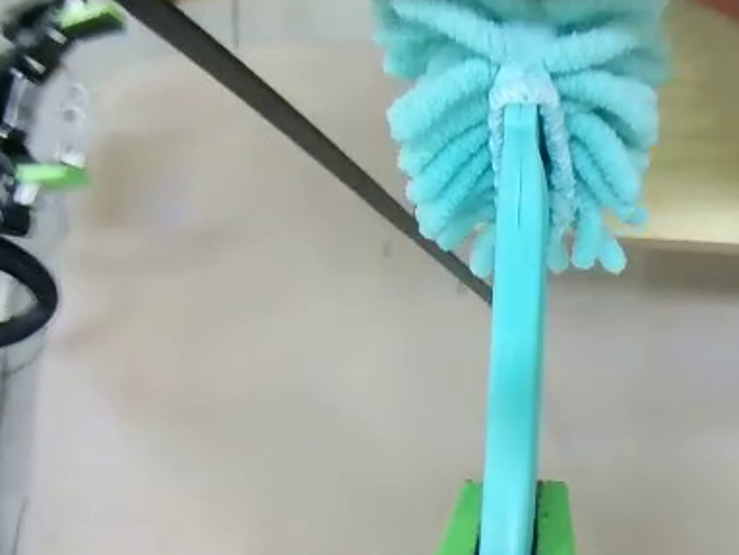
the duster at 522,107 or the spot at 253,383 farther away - the spot at 253,383
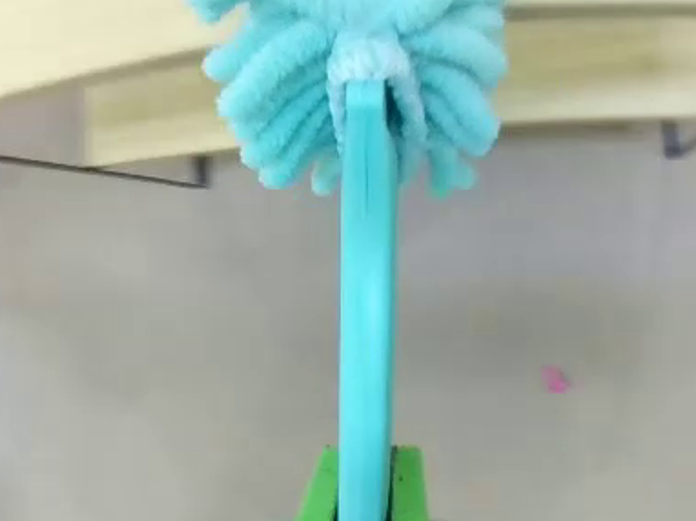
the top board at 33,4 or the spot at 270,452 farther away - the spot at 270,452
